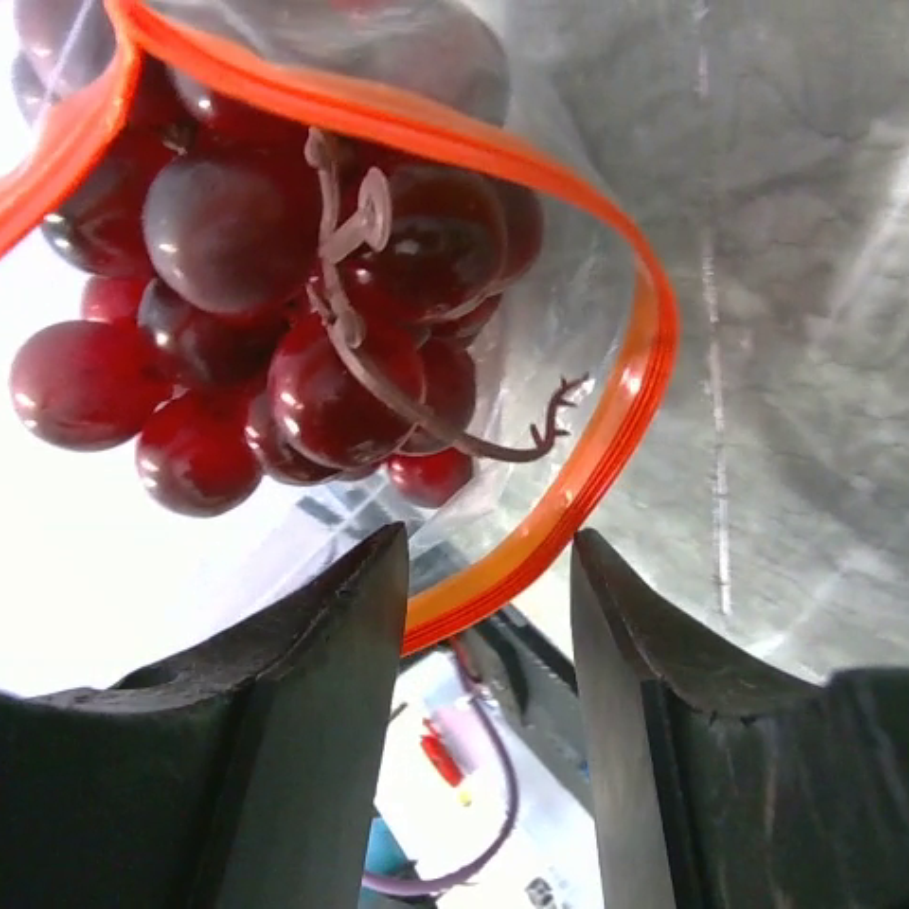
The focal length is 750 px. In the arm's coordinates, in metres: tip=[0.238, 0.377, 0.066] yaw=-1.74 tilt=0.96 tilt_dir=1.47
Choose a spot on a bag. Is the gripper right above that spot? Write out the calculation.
Bag: at (339, 84)
Spot straight below the gripper: (676, 429)
Gap right in the image: about -0.026 m
Gap up in the image: about 0.083 m
Image right, in the arm's axes = (cos(yaw), sin(yaw)) = (cos(-1.74), sin(-1.74)) = (-0.168, -0.986)
Image up, in the arm's axes = (-sin(yaw), cos(yaw)) = (0.986, -0.168)
Move = gap right * image right + gap up * image up = -0.026 * (-0.168, -0.986) + 0.083 * (0.986, -0.168) = (0.086, 0.012) m
Goal = tip + move = (0.238, 0.377) + (0.086, 0.012) = (0.324, 0.389) m
Length of the move = sqrt(0.086^2 + 0.012^2) = 0.087 m
Lined up (within 0.02 m)? 0.087 >= 0.02, so no
